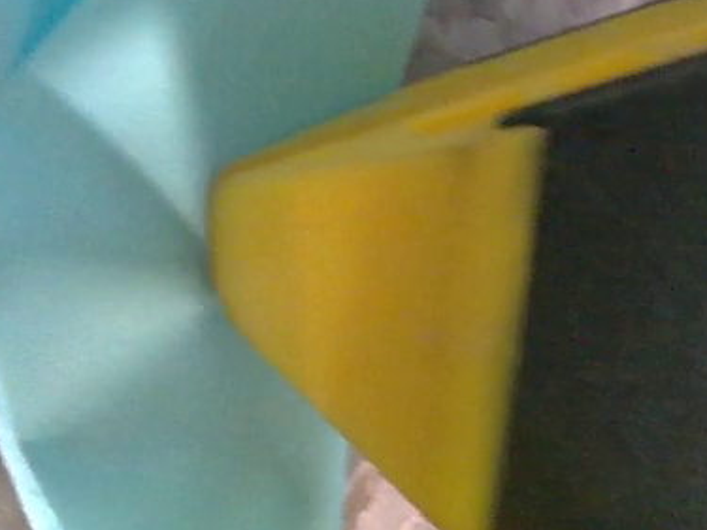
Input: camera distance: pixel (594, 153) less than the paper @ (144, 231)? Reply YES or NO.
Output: YES
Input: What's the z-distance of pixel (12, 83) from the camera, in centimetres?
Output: ~6 centimetres
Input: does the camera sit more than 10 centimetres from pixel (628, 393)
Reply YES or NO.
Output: NO
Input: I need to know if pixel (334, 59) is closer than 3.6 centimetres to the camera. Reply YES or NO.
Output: NO
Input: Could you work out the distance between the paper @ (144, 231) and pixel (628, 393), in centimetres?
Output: ~5 centimetres
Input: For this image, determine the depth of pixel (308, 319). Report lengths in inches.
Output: ~3 inches
